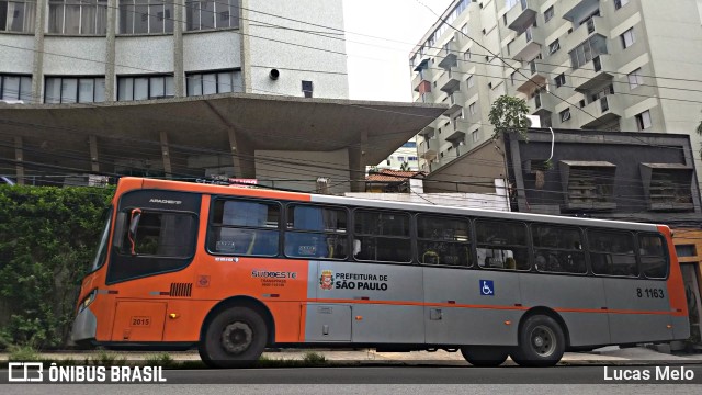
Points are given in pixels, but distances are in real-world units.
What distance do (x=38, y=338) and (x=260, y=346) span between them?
331 inches

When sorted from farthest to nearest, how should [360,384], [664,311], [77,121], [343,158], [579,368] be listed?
1. [343,158]
2. [77,121]
3. [664,311]
4. [579,368]
5. [360,384]

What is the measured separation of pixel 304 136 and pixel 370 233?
14.9 meters

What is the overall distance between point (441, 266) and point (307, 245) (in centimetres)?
287

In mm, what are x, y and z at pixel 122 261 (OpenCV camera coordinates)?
(-3786, 1062, 8570)

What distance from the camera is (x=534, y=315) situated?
37.1 ft

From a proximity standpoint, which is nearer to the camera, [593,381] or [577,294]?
[593,381]

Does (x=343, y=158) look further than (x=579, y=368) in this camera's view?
Yes

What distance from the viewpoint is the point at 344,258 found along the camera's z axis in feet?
32.6

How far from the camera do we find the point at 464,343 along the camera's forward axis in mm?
10453

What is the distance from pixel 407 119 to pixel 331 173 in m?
5.01

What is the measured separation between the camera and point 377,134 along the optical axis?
25219 mm

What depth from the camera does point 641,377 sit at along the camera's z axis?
27.7ft

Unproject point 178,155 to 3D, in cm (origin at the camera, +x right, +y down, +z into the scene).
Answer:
(-872, -213, 2612)

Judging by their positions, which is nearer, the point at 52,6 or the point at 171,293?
the point at 171,293

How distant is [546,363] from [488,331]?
1594 mm

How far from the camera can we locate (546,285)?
11.5m

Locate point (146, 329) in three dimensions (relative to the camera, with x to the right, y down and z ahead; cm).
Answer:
(-334, 216, 845)

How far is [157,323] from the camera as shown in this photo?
8.52m

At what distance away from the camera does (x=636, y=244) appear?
12648 millimetres

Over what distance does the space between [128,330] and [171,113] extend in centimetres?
1467

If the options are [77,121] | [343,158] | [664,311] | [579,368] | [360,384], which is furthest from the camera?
[343,158]

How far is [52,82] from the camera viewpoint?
24.2 metres
